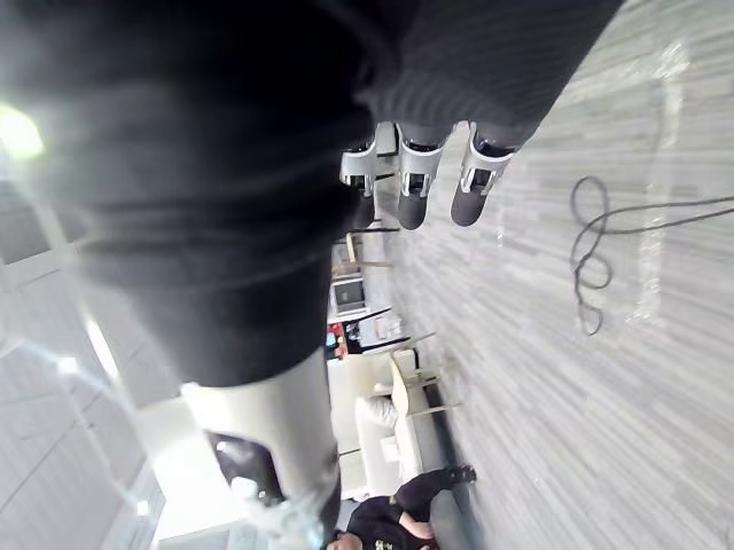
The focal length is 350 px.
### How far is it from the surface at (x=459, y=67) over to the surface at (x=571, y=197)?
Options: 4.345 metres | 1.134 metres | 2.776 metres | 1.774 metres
1.134 metres

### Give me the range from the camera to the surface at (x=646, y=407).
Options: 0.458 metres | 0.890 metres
0.890 metres

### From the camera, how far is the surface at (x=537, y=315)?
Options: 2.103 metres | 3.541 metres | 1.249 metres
1.249 metres

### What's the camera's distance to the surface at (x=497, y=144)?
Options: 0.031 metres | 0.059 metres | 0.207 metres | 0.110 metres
0.110 metres

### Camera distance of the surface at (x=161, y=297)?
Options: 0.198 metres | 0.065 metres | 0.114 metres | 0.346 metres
0.065 metres

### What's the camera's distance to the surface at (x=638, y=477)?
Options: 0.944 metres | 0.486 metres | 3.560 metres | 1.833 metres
0.944 metres

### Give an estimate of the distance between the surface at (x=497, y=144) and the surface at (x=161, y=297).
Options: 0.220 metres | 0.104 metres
0.104 metres

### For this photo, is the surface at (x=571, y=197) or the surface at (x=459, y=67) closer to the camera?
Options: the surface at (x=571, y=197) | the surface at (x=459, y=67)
the surface at (x=459, y=67)

